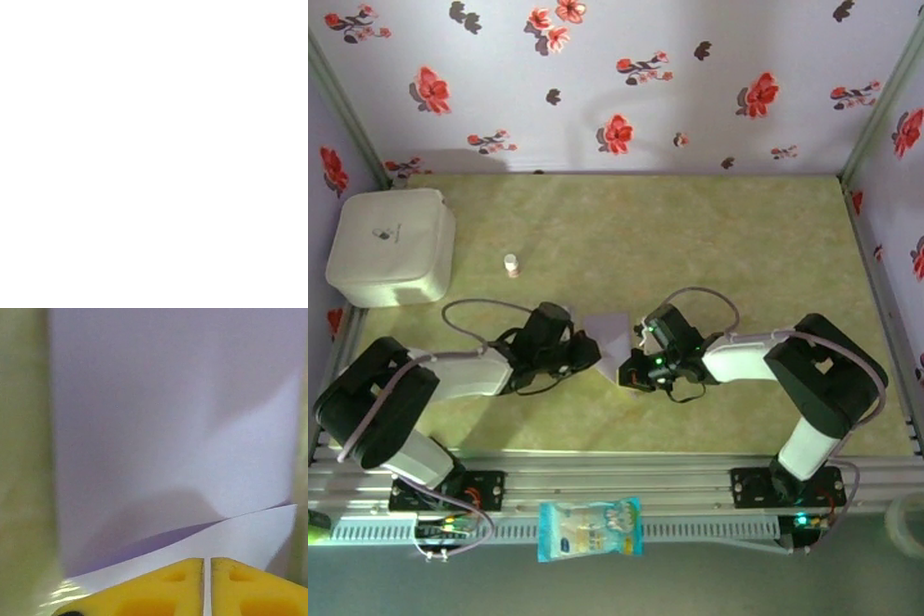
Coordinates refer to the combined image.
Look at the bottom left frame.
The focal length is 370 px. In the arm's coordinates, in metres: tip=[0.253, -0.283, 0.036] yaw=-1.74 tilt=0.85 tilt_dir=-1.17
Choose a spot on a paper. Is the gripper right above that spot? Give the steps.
Paper: at (175, 373)
Spot straight below the gripper: (153, 529)
Offset right in the image ≈ 0.008 m
Offset up in the image ≈ 0.048 m
Image right, in the arm's axes = (cos(yaw), sin(yaw)) = (cos(-1.74), sin(-1.74)) = (-0.168, -0.986)
Image up, in the arm's axes = (-sin(yaw), cos(yaw)) = (0.986, -0.168)
Move = offset right × image right + offset up × image up = 0.008 × (-0.168, -0.986) + 0.048 × (0.986, -0.168) = (0.046, -0.016) m
Target = tip + move = (0.253, -0.283) + (0.046, -0.016) = (0.299, -0.299) m
Length of the move = √(0.046² + (-0.016)²) = 0.049 m
Lined up (within 0.02 m)? 0.049 ≥ 0.02, so no
